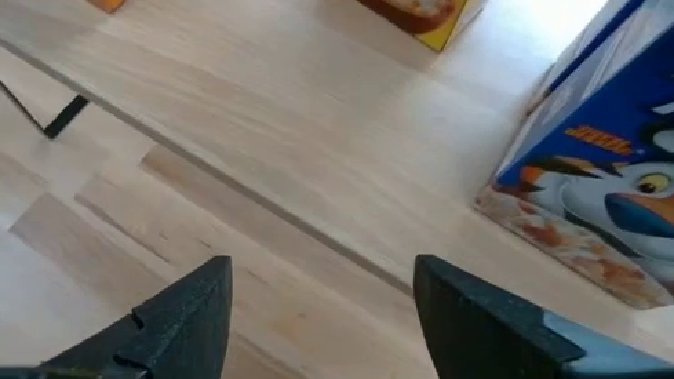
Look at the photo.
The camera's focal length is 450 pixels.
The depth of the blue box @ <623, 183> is 0.124 m.
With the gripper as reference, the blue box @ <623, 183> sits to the right.
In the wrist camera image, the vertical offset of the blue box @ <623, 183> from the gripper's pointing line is 0.015 m up.
